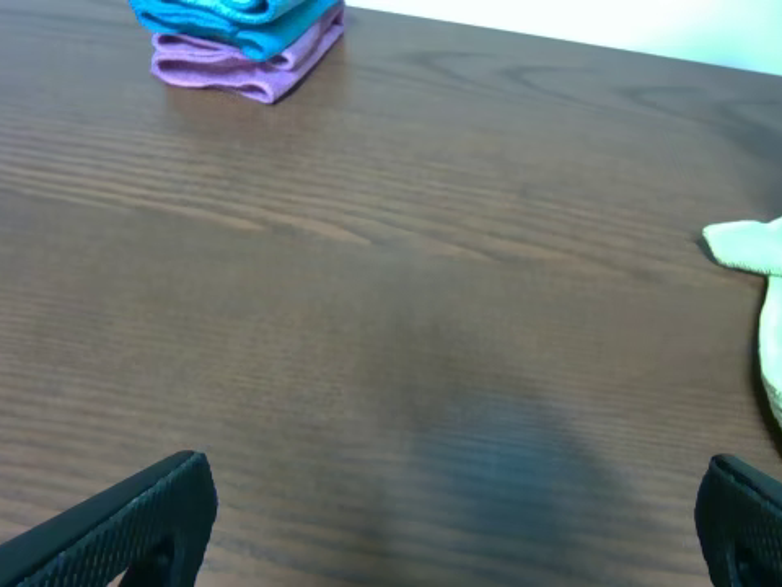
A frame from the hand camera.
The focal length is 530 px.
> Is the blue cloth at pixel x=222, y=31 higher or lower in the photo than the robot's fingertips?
higher
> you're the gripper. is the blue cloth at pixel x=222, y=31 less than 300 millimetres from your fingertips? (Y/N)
N
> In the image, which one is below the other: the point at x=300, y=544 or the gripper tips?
the point at x=300, y=544
